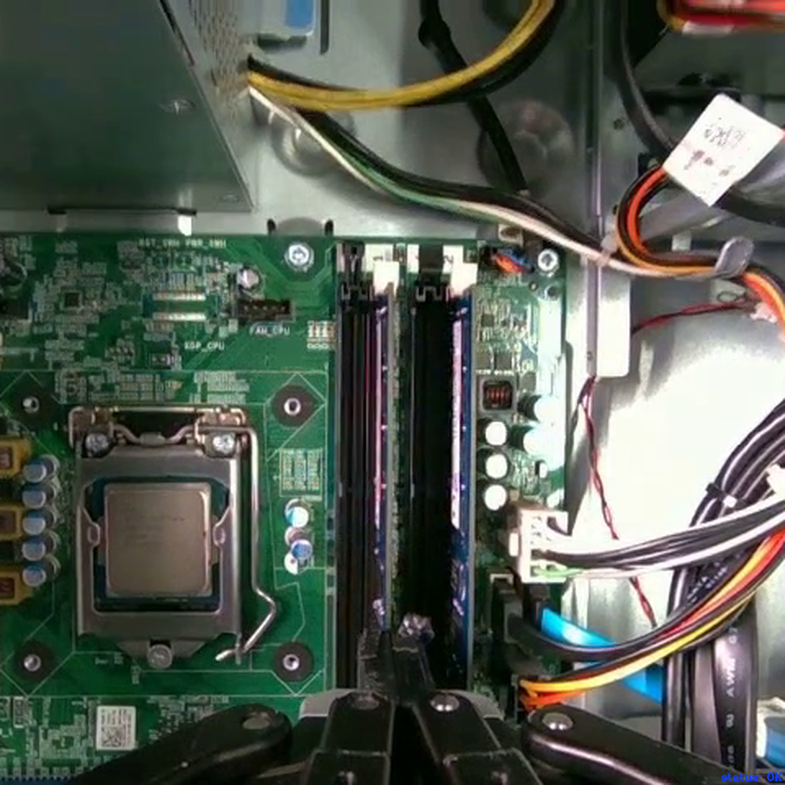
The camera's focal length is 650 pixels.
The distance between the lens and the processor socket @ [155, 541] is 182 millimeters.
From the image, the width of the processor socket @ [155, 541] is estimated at 30 millimeters.
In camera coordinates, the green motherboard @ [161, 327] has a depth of 187 millimeters.
